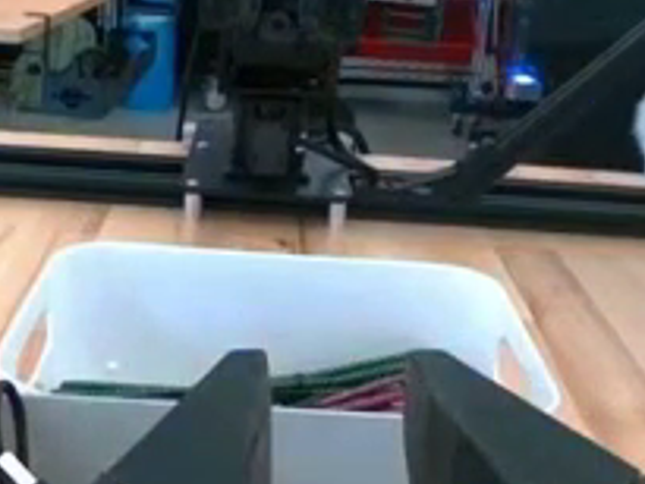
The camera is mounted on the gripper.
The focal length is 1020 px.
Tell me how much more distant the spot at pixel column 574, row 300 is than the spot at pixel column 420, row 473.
0.557 meters
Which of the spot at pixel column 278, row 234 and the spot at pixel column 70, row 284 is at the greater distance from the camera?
the spot at pixel column 278, row 234
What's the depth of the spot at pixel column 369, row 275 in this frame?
0.460 meters
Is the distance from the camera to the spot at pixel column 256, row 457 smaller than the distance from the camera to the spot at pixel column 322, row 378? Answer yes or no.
yes
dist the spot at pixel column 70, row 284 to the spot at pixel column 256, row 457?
0.374 meters
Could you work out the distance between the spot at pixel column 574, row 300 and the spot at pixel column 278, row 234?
0.204 meters
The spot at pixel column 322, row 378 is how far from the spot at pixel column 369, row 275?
0.057 meters
